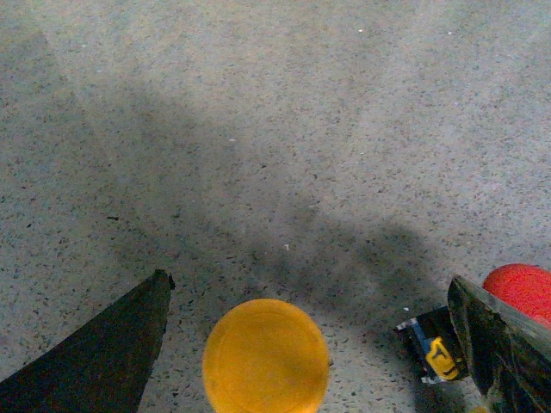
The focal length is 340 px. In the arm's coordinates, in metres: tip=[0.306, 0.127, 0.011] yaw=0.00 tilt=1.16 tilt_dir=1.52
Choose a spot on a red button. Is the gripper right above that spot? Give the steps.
Red button: at (521, 292)
Going straight down, the gripper lands at: (297, 298)
Error right in the picture ≈ 0.077 m
Error up in the picture ≈ 0.004 m
Picture right, in the arm's axes = (cos(yaw), sin(yaw)) = (cos(0.00), sin(0.00)) = (1.000, 0.000)
Picture up, in the arm's axes = (-sin(yaw), cos(yaw)) = (0.000, 1.000)
Move = error right × picture right + error up × picture up = 0.077 × (1.000, 0.000) + 0.004 × (0.000, 1.000) = (0.077, 0.004) m
New position = tip + move = (0.306, 0.127) + (0.077, 0.004) = (0.383, 0.131) m
Distance to move = √(0.077² + 0.004²) = 0.077 m
Lined up (within 0.02 m)? 0.077 ≥ 0.02, so no
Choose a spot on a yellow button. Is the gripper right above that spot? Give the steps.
Yellow button: at (265, 356)
Going straight down, the gripper lands at: (297, 298)
Error right in the picture ≈ -0.010 m
Error up in the picture ≈ -0.019 m
Picture right, in the arm's axes = (cos(yaw), sin(yaw)) = (cos(0.00), sin(0.00)) = (1.000, 0.000)
Picture up, in the arm's axes = (-sin(yaw), cos(yaw)) = (0.000, 1.000)
Move = error right × picture right + error up × picture up = -0.010 × (1.000, 0.000) + (-0.019) × (0.000, 1.000) = (-0.010, -0.019) m
New position = tip + move = (0.306, 0.127) + (-0.010, -0.019) = (0.296, 0.108) m
Distance to move = √((-0.010)² + (-0.019)²) = 0.021 m
Lined up (within 0.02 m)? 0.021 ≥ 0.02, so no
